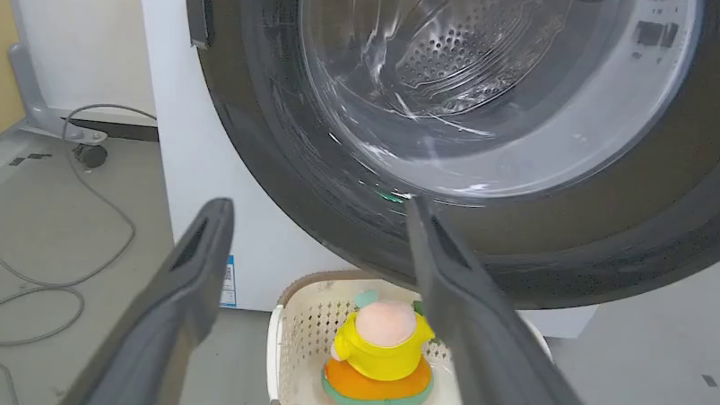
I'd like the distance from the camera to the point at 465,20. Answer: 471 mm
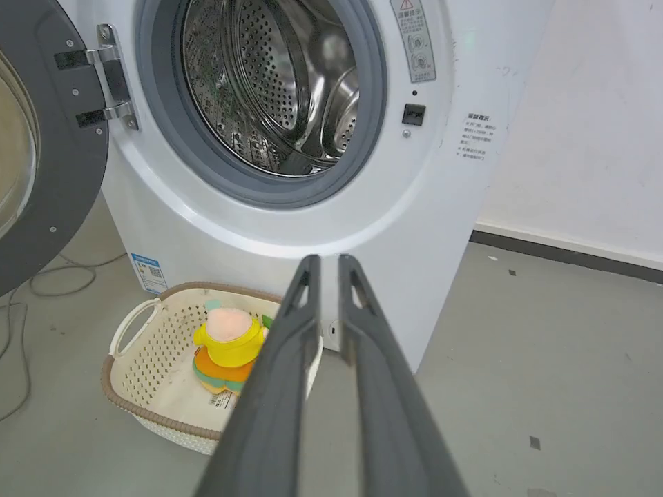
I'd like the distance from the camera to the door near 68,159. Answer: 437 mm
